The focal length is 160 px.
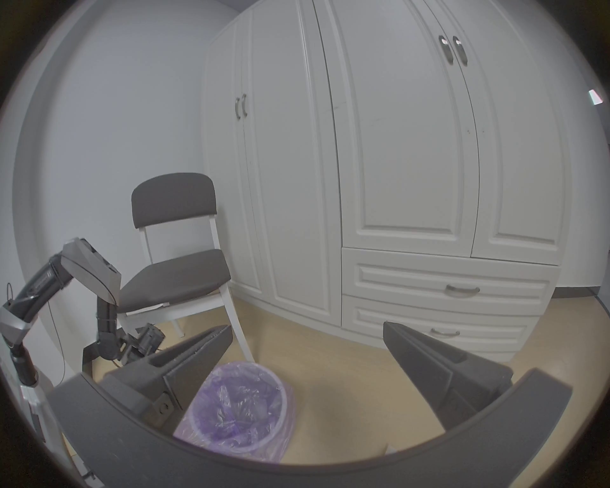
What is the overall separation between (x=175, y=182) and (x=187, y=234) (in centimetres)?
50.1

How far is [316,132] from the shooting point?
1.515 feet

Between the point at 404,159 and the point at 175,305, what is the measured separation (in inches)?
29.18

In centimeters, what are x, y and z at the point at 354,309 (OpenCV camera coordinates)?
(19.2, 24.8, 59.1)

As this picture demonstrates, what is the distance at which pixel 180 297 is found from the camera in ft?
1.154

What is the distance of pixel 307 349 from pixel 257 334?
10.48 inches

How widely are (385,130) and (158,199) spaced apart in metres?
0.863

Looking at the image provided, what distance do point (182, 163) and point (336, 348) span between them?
4.481 ft

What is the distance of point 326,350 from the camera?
632mm

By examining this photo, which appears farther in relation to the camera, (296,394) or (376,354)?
(376,354)

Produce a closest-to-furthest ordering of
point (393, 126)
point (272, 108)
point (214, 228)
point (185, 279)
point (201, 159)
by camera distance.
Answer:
1. point (393, 126)
2. point (185, 279)
3. point (272, 108)
4. point (214, 228)
5. point (201, 159)

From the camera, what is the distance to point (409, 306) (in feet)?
1.552

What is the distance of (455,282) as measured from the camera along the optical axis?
14.63 inches

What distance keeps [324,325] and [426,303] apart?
44.5cm

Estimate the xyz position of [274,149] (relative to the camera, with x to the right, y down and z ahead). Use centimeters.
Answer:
(-11.0, -35.5, 55.6)

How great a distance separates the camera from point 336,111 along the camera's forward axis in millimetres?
408

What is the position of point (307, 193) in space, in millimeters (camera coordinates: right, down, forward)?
(9, -176, 548)

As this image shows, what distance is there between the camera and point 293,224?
2.023 feet

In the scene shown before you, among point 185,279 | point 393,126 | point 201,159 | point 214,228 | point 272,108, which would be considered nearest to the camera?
point 393,126

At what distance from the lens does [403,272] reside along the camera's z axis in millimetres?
454

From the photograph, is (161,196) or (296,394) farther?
(161,196)

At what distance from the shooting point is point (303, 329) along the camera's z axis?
76.4cm
